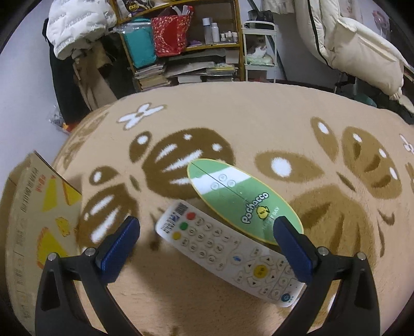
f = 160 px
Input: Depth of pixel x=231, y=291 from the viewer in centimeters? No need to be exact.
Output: ~11 cm
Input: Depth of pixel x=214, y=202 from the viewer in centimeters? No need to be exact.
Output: ~16 cm
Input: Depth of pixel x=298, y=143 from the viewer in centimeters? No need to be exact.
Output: ~20 cm
